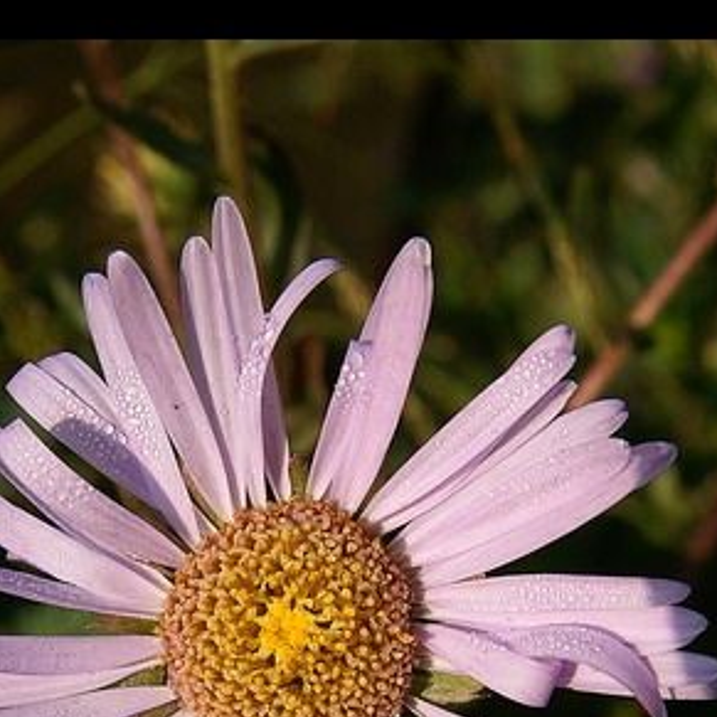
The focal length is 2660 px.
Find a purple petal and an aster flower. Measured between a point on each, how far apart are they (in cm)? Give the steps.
Purple petal: at (245, 341), depth: about 13.7 cm
Aster flower: at (289, 636), depth: about 14.3 cm
Offset across the image: about 1.5 cm
Depth offset = 14.3 - 13.7 = 0.6 cm
Straight-line distance = sqrt(offset across the image^2 + depth offset^2) = sqrt(1.5^2 + 0.6^2) = 1.6 cm
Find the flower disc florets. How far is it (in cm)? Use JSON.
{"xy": [291, 631], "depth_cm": 14.3}
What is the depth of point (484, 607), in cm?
14.3
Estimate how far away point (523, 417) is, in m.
0.136
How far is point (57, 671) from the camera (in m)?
0.139
